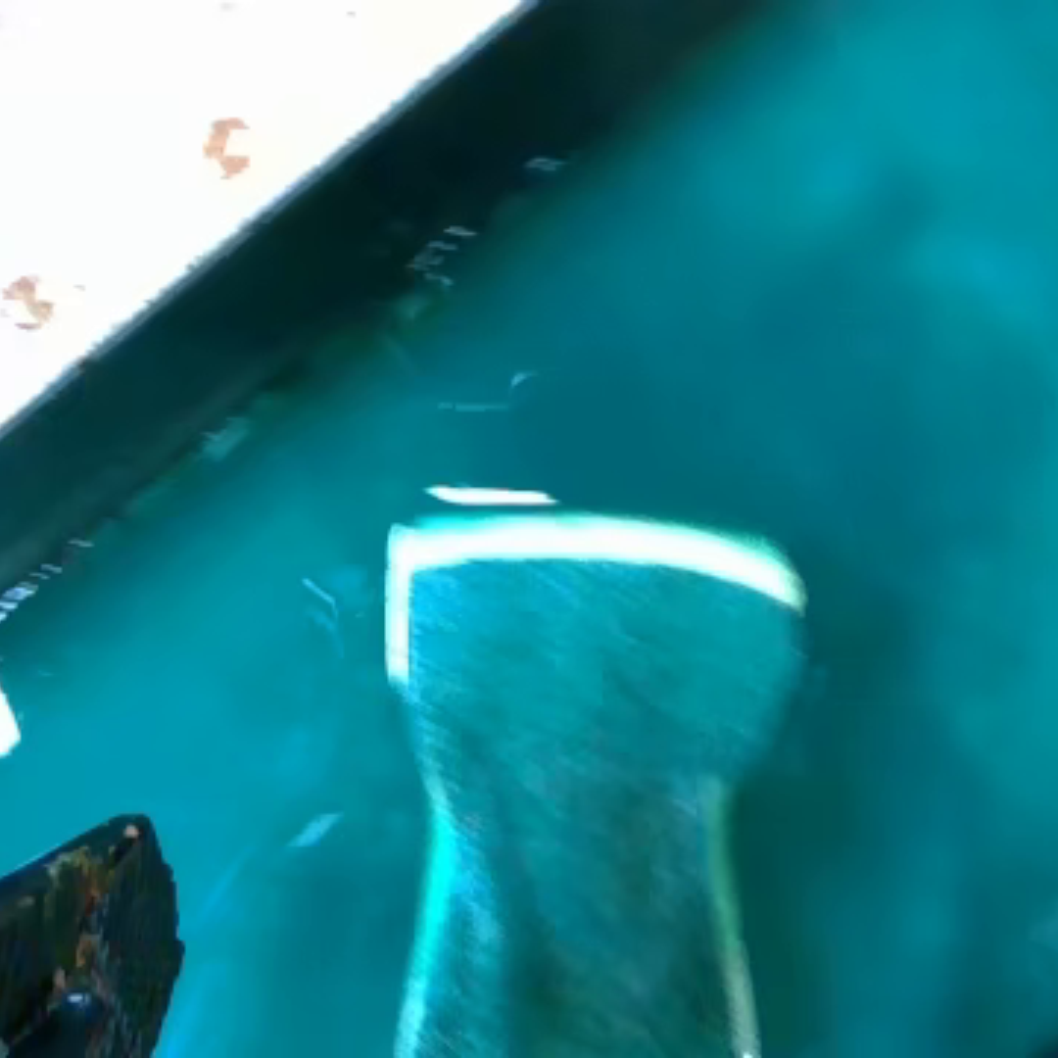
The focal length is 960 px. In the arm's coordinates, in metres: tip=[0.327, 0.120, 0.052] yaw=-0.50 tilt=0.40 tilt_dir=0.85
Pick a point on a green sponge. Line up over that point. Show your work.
Green sponge: pixel (577, 733)
Spot straight below the gripper: (612, 721)
Error right in the picture ≈ -0.006 m
Error up in the picture ≈ -0.002 m
Picture right, in the arm's axes = (cos(yaw), sin(yaw)) = (cos(-0.50), sin(-0.50)) = (0.878, -0.479)
Picture up, in the arm's axes = (-sin(yaw), cos(yaw)) = (0.479, 0.878)
Move = error right × picture right + error up × picture up = -0.006 × (0.878, -0.479) + (-0.002) × (0.479, 0.878) = (-0.006, 0.001) m
Target = tip + move = (0.327, 0.120) + (-0.006, 0.001) = (0.321, 0.121) m
Length of the move = √((-0.006)² + 0.001²) = 0.006 m
Lined up to begin with (within 0.02 m)? 0.006 < 0.02, so yes
